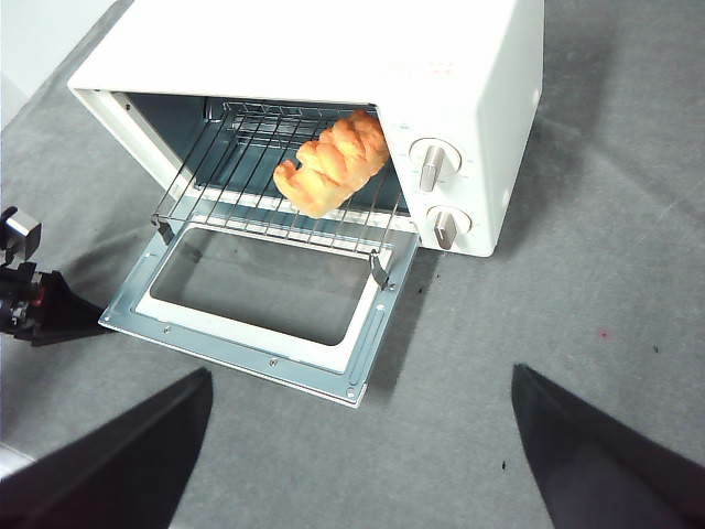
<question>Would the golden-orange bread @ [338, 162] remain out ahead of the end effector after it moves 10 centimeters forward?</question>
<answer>Yep.</answer>
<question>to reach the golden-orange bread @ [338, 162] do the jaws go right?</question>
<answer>Nope.</answer>
